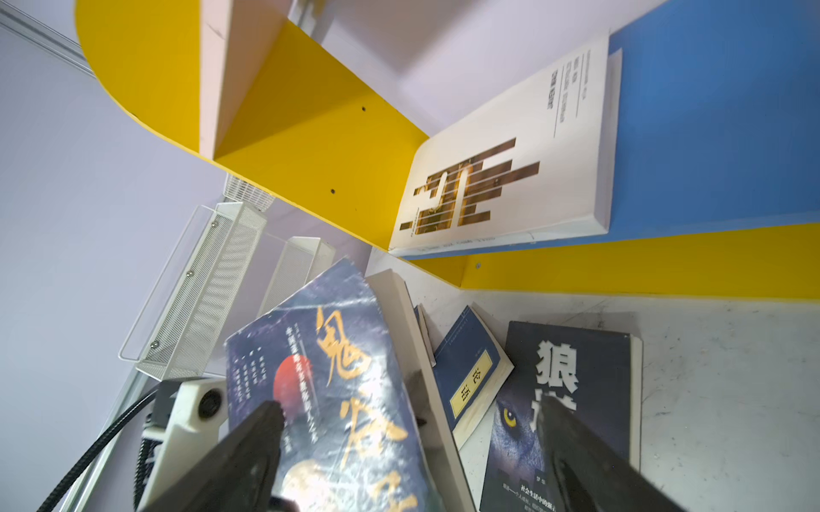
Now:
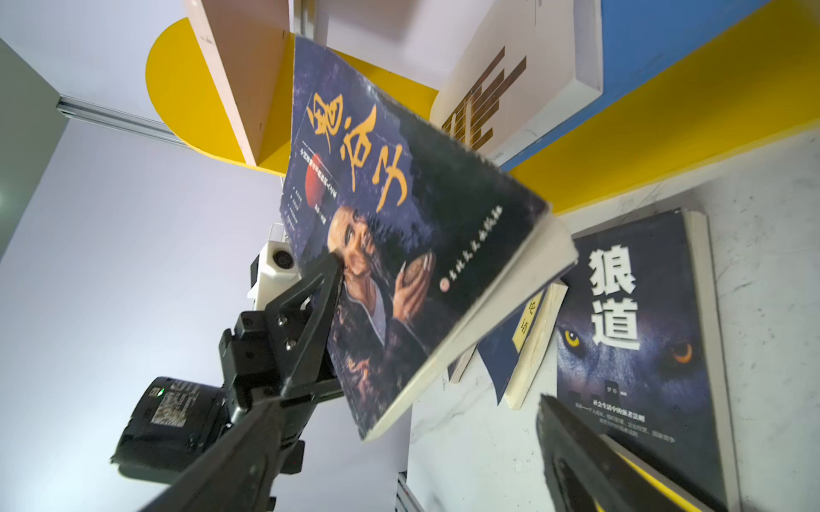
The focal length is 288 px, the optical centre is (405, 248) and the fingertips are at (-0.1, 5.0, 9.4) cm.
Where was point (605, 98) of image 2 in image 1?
[609, 236]
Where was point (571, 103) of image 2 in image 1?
[579, 229]
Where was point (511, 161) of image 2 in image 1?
[500, 247]
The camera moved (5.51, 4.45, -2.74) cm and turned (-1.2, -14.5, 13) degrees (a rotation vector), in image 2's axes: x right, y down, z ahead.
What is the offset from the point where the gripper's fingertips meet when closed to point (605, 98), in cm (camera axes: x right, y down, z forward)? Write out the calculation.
Same point in image 1: (609, 236)
Lens distortion: small
With the camera's turn undone = (609, 236) rotated by (1.2, 14.5, -13) degrees = (734, 159)
Parallax in x = 734 − 605 = 129 px
Pixels from centre = 734 − 405 = 329 px
Depth = (focal length × move right − pixels from centre × move ahead) / parallax = (288 × 5.51 − 329 × (-2.74)) / 129 = (1586.88 − (-901.46)) / 129 = 2488.34 / 129 = 19.3 cm
Right of the camera ≈ 13.5 cm
Down from the camera ≈ -9.4 cm
Offset = (right, down, depth) − fingertips = (13.5, -9.4, 19.3) − (-0.1, 5.0, 9.4) = (13.6, -14.4, 9.9) cm
If I closed now, would that point be between the fingertips? no
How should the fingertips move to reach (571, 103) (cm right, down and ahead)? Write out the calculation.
Same point in image 1: (579, 229)
Lens distortion: small
With the camera's turn undone = (579, 229) rotated by (1.2, 14.5, -13) degrees = (687, 161)
Parallax in x = 687 − 571 = 116 px
Pixels from centre = 687 − 405 = 282 px
Depth = (focal length × move right − pixels from centre × move ahead) / parallax = (288 × 5.51 − 282 × (-2.74)) / 116 = (1586.88 − (-772.68)) / 116 = 2359.56 / 116 = 20.3 cm
Right of the camera ≈ 11.8 cm
Down from the camera ≈ -9.6 cm
Offset = (right, down, depth) − fingertips = (11.8, -9.6, 20.3) − (-0.1, 5.0, 9.4) = (11.9, -14.6, 10.9) cm
If I closed now, would that point be between the fingertips? no
